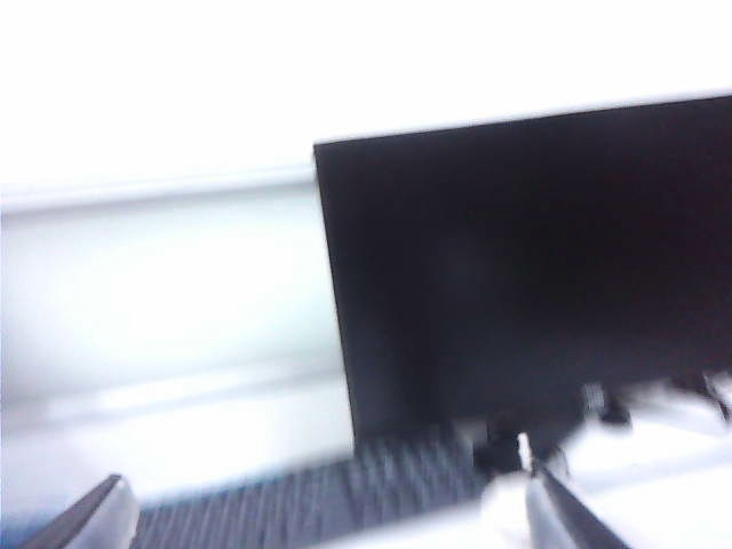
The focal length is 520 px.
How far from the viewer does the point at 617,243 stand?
53.7 centimetres

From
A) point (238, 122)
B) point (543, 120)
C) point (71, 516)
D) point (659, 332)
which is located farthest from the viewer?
point (238, 122)

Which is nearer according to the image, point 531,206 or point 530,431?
point 531,206

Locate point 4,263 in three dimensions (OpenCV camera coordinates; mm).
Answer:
(-437, -14, 612)

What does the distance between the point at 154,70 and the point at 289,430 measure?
19.12 inches

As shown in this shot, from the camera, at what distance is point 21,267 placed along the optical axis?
61.7 cm

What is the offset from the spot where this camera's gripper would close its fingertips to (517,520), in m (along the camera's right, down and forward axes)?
(0.119, 0.153, 0.311)

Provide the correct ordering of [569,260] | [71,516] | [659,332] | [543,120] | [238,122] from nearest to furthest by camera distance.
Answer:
[71,516] → [543,120] → [569,260] → [659,332] → [238,122]

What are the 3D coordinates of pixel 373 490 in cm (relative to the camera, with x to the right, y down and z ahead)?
(-0.3, 23.3, 56.6)

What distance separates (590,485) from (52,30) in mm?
775

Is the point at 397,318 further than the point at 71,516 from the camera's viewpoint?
Yes

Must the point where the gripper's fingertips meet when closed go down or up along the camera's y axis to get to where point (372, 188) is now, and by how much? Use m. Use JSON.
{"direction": "up", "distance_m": 0.119}

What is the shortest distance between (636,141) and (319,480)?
0.490 meters

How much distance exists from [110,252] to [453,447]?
47.7 centimetres

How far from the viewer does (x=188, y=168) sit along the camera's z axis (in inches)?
24.78

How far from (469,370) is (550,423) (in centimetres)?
17.2

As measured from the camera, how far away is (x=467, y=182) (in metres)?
0.490

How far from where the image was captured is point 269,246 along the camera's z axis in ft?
2.207

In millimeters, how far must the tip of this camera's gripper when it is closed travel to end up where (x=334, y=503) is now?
500

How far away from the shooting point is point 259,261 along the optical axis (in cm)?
67.5

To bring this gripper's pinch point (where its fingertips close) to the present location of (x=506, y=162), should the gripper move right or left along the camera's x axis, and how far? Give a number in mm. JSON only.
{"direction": "right", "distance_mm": 133}

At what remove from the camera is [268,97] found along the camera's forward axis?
2.067 feet

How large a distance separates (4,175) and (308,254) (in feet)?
1.173

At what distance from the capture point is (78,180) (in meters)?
0.607

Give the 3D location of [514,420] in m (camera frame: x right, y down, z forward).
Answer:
(0.171, 0.179, 0.644)

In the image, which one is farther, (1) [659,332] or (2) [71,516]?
(1) [659,332]

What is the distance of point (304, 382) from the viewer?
709mm
